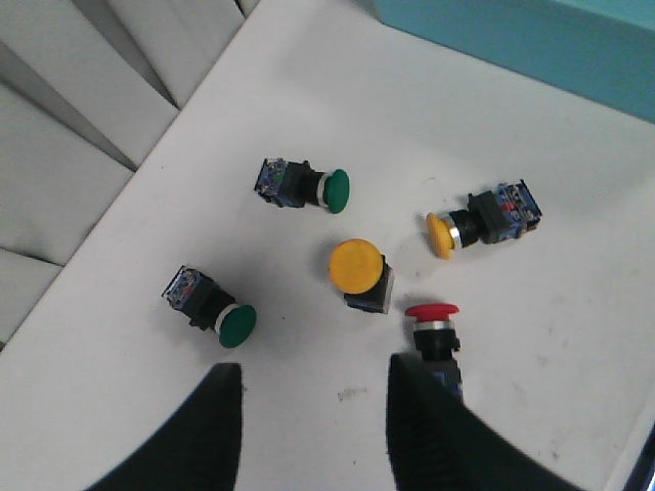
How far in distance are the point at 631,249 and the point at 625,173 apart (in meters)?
0.06

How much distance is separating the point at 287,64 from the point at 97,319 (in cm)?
31.2

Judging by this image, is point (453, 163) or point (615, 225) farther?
point (453, 163)

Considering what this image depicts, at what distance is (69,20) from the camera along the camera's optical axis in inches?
14.50

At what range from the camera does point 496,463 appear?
0.267 ft

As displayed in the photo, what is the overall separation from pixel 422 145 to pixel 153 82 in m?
0.27

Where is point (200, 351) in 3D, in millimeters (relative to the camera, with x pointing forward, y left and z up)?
(446, 112, -111)

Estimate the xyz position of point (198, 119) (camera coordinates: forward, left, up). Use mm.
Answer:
(525, 135, 110)

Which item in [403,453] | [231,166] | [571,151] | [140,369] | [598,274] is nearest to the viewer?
[403,453]

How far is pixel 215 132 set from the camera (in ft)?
1.69

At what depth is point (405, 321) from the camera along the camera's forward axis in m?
0.41

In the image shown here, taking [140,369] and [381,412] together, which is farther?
[140,369]

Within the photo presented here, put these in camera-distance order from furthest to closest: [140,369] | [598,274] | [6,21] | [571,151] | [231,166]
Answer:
[231,166] → [140,369] → [571,151] → [598,274] → [6,21]

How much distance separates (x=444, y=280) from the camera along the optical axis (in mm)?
407

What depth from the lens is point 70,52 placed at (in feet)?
1.25

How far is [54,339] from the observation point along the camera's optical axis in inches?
19.37

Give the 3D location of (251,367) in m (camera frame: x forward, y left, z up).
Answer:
(0.428, 0.065, -0.121)

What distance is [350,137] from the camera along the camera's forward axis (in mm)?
473

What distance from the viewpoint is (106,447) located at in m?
0.44

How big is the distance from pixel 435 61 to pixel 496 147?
10.6cm

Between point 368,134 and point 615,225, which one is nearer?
point 615,225

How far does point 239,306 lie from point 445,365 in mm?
171

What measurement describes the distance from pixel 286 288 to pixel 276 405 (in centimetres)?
9.6
